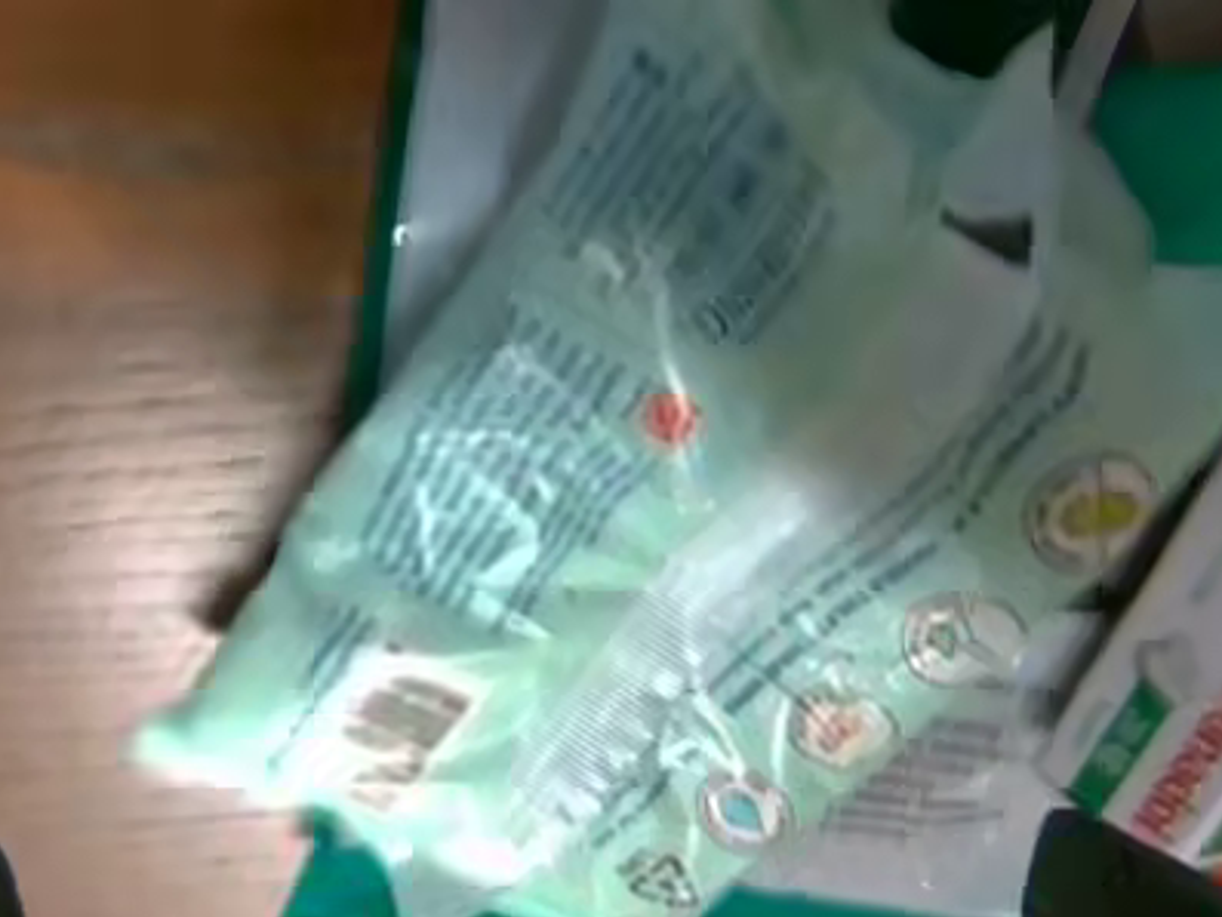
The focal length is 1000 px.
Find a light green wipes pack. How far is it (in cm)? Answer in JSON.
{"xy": [767, 444], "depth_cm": 10.4}
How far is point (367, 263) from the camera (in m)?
0.13
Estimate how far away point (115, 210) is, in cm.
12.7
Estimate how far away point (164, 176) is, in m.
0.13
